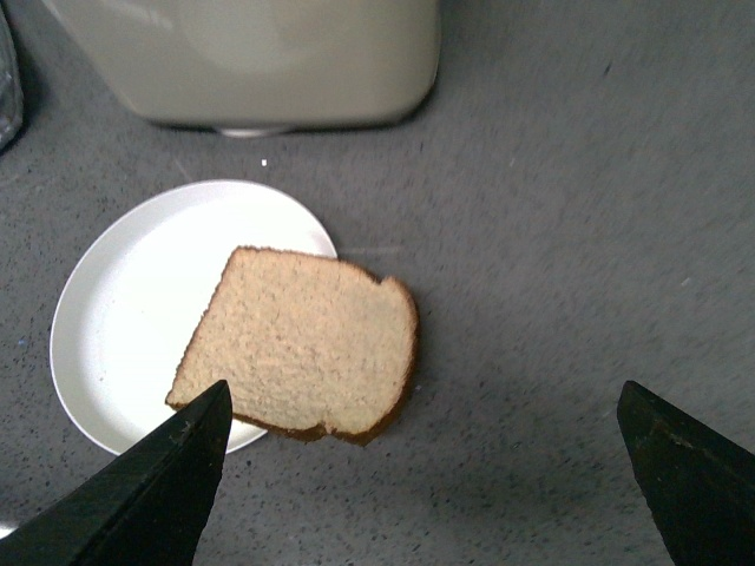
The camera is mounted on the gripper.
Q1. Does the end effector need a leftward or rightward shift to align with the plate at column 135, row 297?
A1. Left, judging by the image.

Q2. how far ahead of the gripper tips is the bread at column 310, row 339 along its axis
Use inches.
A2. Around 5.3 inches to go.

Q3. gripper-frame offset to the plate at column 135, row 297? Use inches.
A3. You'd move 6.8 inches left, 3.7 inches down and 7.6 inches forward.

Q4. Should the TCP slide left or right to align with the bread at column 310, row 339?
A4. Left!

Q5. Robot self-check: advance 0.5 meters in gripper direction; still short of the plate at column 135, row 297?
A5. no

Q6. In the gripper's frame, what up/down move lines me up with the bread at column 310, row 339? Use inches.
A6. Move 3.3 inches down.

